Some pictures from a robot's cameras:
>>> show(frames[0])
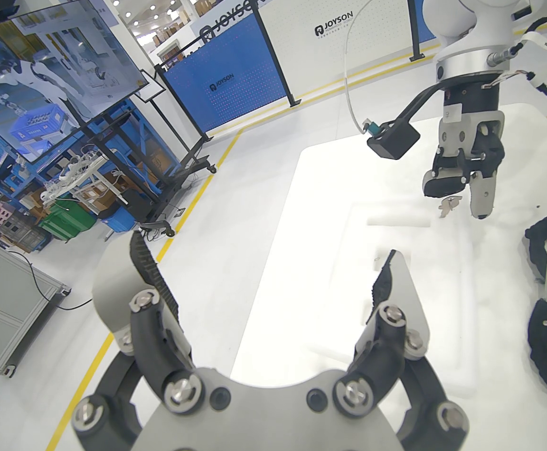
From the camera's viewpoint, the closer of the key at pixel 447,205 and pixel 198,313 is the key at pixel 447,205.
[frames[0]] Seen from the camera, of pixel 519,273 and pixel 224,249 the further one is pixel 224,249.
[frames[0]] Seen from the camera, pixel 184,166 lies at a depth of 300 centimetres.
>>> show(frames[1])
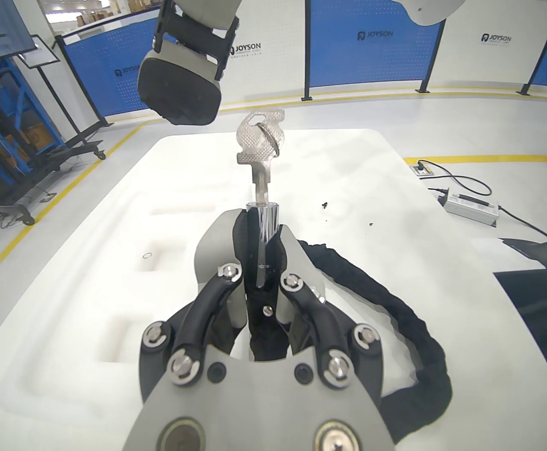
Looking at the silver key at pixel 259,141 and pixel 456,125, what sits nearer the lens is the silver key at pixel 259,141.
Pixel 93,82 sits 256 centimetres from the camera.
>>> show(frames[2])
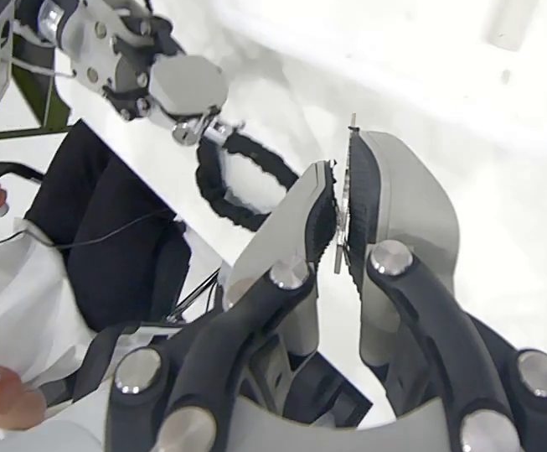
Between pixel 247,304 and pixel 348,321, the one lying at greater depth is pixel 348,321.
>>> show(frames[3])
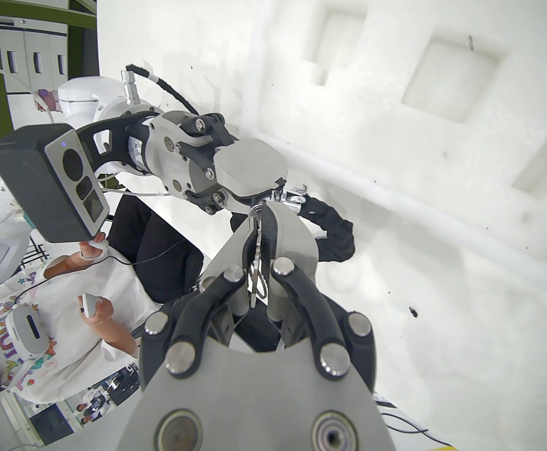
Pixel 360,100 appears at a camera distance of 16 centimetres.
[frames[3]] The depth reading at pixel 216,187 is 17 centimetres.
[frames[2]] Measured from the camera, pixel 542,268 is 26 centimetres away.
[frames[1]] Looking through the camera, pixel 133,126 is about 276 centimetres away.
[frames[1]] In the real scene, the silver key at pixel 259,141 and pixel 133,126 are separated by 349 centimetres, point to point.
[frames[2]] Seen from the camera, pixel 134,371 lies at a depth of 8 centimetres.
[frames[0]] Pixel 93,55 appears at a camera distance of 187 centimetres.
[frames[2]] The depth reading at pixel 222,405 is 7 centimetres.
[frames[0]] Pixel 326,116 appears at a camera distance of 239 centimetres.
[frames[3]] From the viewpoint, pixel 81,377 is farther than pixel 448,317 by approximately 36 centimetres.
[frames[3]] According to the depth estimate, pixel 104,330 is 59 centimetres from the camera.
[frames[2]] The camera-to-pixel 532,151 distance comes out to 20 centimetres.
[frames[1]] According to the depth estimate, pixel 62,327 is 18 centimetres from the camera.
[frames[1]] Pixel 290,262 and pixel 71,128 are 369 centimetres apart.
